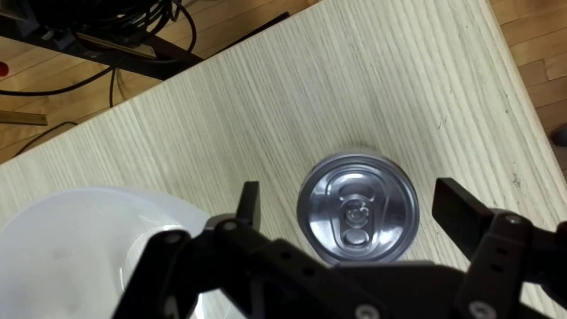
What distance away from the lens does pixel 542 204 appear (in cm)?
22.6

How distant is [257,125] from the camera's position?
26.0 cm

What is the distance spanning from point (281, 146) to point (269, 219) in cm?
6.0

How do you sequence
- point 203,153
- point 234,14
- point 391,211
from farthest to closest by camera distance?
point 234,14
point 203,153
point 391,211

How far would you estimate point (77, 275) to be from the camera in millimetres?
279

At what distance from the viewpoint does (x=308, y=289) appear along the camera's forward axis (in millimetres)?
76

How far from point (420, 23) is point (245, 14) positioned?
876mm

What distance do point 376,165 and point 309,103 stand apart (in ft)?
0.384

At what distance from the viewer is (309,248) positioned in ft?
0.848

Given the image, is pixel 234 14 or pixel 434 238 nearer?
pixel 434 238

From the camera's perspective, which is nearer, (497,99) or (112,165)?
(497,99)

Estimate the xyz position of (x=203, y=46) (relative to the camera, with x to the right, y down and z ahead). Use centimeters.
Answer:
(-26.4, -35.1, 103.6)

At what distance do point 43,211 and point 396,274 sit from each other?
224 millimetres

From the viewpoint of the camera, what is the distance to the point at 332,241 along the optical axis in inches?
5.89

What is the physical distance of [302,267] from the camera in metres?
0.084

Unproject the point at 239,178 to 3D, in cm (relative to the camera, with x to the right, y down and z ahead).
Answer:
(-3.9, 1.9, 26.7)

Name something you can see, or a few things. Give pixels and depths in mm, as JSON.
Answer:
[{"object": "bowl", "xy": [67, 248], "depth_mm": 263}]

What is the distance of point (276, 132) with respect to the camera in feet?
0.845
